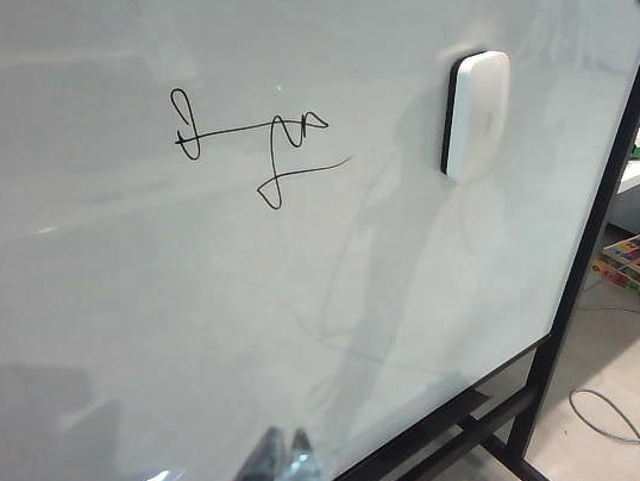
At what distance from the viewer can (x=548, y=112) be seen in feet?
2.15

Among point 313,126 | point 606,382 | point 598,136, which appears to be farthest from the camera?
point 606,382

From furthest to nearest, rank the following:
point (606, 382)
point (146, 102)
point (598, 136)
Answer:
point (606, 382) → point (598, 136) → point (146, 102)

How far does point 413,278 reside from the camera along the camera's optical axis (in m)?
0.62

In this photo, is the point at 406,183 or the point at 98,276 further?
the point at 406,183

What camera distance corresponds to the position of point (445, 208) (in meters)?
0.60

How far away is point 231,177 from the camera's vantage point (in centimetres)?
40.7

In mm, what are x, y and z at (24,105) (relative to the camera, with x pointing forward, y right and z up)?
(305, -163, 75)

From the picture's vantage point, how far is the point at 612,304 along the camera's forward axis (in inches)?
84.83

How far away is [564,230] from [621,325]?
4.800ft

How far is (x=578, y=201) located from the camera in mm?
825

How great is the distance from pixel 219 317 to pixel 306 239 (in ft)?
0.33

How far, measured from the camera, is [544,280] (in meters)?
0.87

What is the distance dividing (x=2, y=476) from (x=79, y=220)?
0.658ft

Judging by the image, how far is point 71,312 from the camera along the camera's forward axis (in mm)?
376

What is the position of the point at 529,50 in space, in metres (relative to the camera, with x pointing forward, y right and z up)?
(0.576, 0.227, 0.205)

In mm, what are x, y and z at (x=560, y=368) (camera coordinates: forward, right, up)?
(1809, 813, -432)

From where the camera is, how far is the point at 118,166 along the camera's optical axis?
1.153 feet

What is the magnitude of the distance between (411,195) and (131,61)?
0.31 m

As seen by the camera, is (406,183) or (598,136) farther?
(598,136)

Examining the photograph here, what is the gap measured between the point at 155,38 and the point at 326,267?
26.2cm

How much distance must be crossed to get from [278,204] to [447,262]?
29.1 centimetres

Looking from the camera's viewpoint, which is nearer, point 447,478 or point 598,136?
point 598,136
